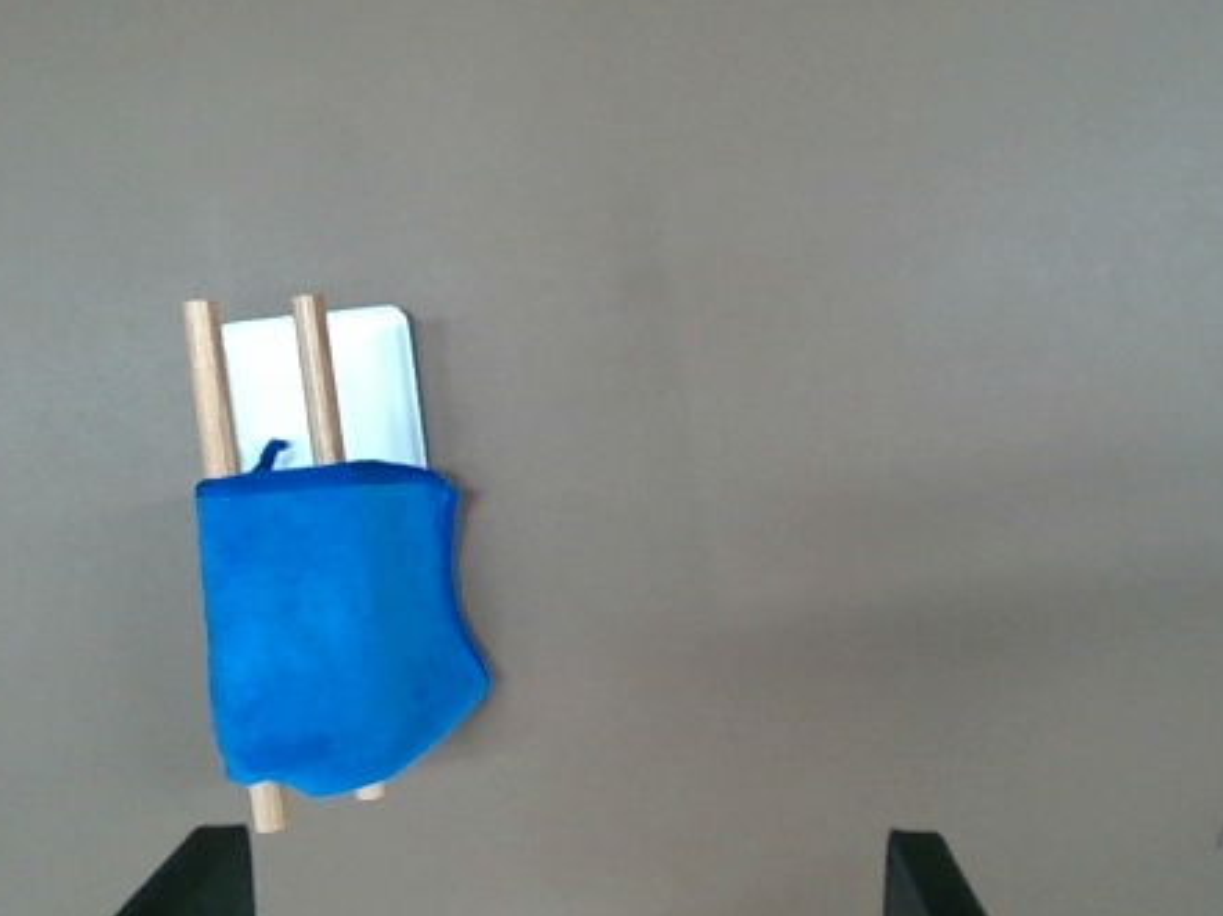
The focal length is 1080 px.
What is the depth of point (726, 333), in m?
0.610
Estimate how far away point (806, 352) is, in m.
0.612
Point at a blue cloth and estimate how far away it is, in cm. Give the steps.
Pixel: (347, 665)
Edges: (329, 465), (358, 787)
Size in pixels = sqrt((358 - 329)**2 + (787 - 465)**2) = 323 px
Actual size ~ 15.4 cm
Depth = focal length * actual size / size in pixels = 1080 * 15.4 / 323 = 51.5 cm
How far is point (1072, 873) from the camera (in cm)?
64.0
